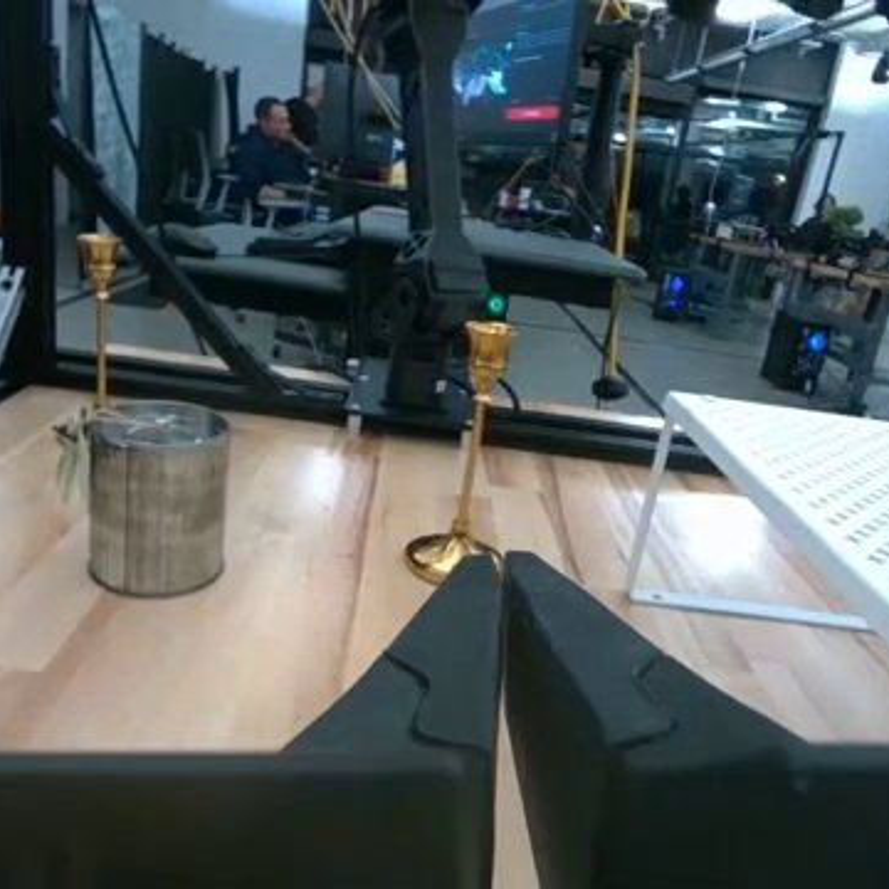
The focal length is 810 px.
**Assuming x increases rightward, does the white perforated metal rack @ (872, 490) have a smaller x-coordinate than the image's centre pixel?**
no

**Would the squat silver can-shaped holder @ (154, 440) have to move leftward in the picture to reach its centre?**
no

